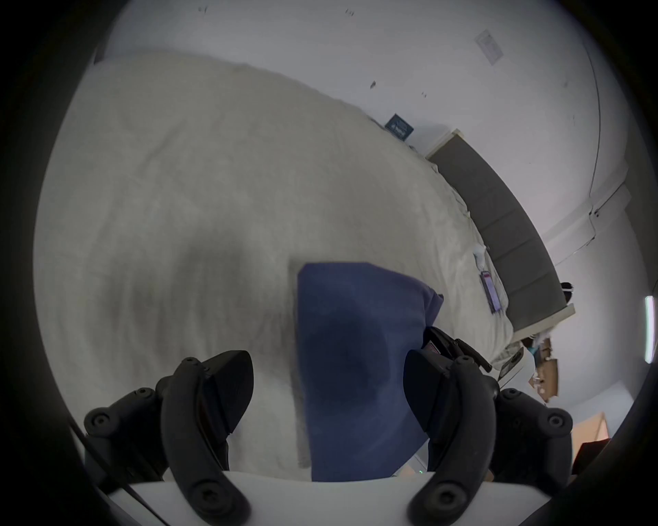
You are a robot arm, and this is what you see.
**Camera distance of the spot at (x=210, y=140) in mm?**
I'd say 150 mm.

**Of the spot at (x=431, y=136) and the spot at (x=179, y=185), which lies nearer to the camera?**
The spot at (x=179, y=185) is closest.

**Who's closer to the camera, the spot at (x=473, y=205) or the spot at (x=236, y=167)?**
It looks like the spot at (x=236, y=167) is nearer.

